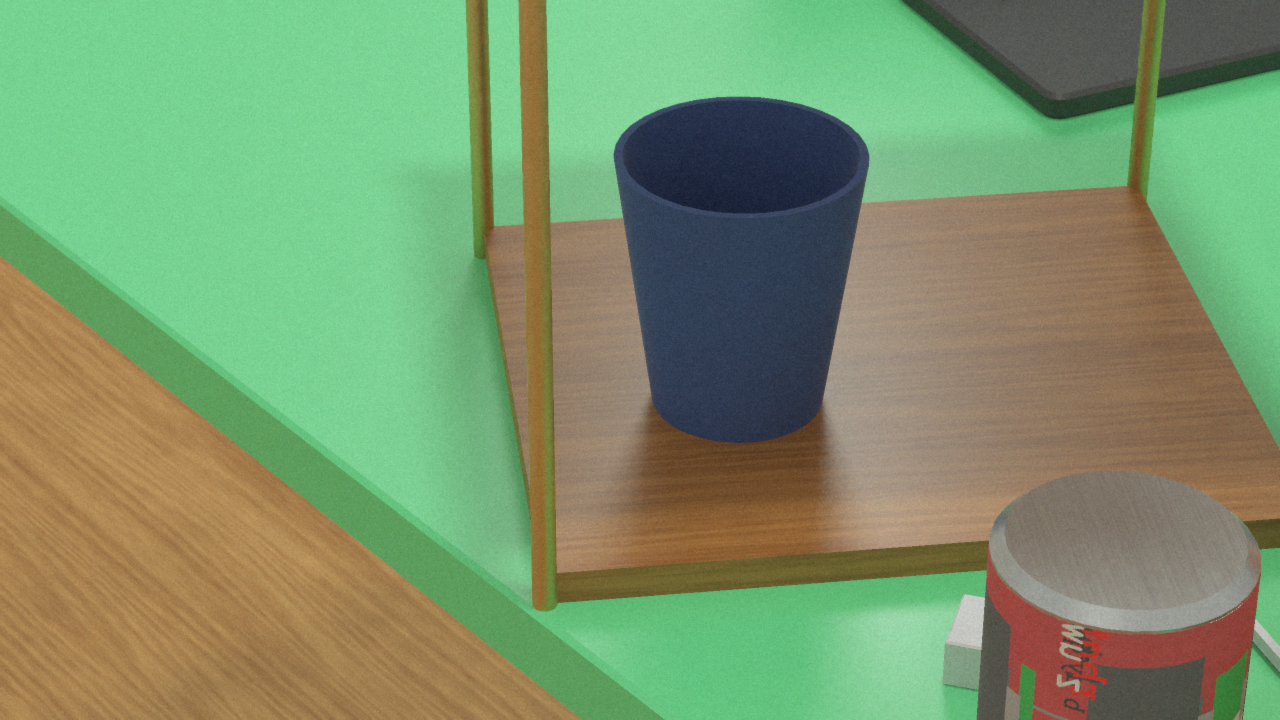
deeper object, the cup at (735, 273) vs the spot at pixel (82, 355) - The spot at pixel (82, 355).
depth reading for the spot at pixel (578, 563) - 1.03 metres.
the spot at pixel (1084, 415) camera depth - 1.11 metres.
